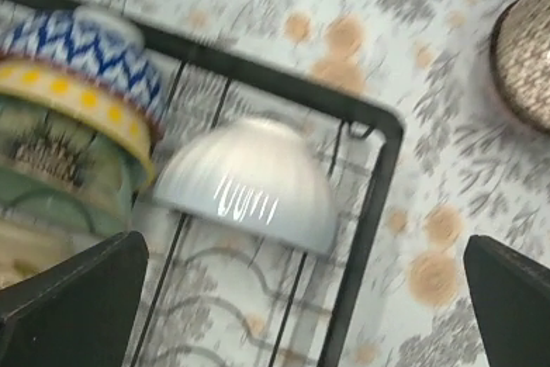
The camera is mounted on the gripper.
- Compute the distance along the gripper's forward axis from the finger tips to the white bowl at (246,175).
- 11.1 centimeters
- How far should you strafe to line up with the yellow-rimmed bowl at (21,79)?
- left 15.2 centimeters
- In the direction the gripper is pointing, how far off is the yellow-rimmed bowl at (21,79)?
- 14.3 centimeters
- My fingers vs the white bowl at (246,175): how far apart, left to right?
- left 3.3 centimeters
